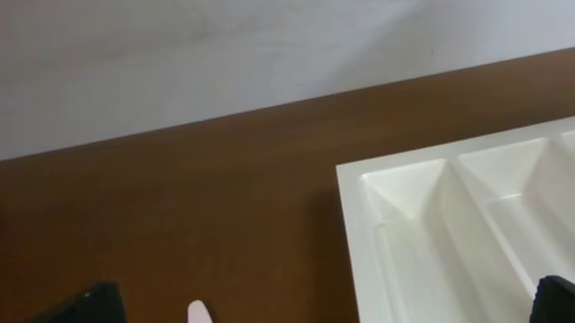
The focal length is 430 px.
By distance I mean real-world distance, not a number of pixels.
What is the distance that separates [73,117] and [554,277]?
0.68 meters

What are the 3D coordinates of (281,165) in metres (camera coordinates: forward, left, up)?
(0.484, 0.005, -0.004)

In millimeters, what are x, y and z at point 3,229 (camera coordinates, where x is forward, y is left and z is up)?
(520, 317, -76)

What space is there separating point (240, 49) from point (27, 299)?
1.203ft

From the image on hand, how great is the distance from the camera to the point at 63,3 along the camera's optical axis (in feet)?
1.88

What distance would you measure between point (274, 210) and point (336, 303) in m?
0.13

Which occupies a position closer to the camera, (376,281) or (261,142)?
(376,281)

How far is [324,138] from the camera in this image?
0.51 metres

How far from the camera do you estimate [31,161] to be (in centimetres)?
67.3

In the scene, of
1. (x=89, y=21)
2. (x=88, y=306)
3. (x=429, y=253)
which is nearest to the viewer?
(x=88, y=306)

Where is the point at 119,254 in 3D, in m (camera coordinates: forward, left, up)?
(0.420, 0.154, -0.086)

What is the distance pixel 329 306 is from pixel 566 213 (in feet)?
0.62

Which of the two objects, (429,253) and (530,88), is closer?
(429,253)

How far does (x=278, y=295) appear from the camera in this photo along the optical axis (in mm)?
326

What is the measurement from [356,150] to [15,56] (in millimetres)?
481

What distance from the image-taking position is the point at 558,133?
12.65 inches

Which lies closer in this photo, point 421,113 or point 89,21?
point 421,113

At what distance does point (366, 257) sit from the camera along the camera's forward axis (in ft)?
0.87

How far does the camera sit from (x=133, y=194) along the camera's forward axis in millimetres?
510

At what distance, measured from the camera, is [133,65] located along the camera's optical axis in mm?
608

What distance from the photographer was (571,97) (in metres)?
0.45

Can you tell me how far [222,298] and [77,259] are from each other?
175mm

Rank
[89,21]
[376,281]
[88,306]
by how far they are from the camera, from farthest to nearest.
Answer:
[89,21] → [376,281] → [88,306]
